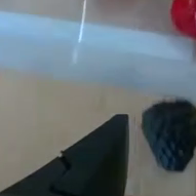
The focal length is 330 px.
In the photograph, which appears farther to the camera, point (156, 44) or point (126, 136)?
point (156, 44)

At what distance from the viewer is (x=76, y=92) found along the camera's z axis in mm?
143

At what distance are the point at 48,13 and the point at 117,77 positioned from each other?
0.044 meters

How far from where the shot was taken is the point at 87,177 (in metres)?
0.068

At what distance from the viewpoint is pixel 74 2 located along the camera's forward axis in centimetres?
15.4

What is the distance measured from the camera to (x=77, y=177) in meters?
0.069

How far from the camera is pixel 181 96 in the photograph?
0.450 feet

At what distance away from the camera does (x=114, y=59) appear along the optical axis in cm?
14.4

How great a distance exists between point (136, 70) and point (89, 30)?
28 millimetres

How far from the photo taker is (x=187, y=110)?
0.123 meters

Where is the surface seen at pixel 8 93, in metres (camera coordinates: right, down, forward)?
(-0.036, -0.002, 0.146)

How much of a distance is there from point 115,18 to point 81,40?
1.8 centimetres

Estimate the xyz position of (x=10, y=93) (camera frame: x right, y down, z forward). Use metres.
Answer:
(-0.035, -0.002, 0.146)

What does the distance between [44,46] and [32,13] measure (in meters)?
0.018

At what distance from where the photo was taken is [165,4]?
15.0 centimetres

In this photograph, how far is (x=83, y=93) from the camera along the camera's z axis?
143 mm

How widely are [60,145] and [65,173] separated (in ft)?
0.225

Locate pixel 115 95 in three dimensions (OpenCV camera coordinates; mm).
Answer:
(8, -1, 141)
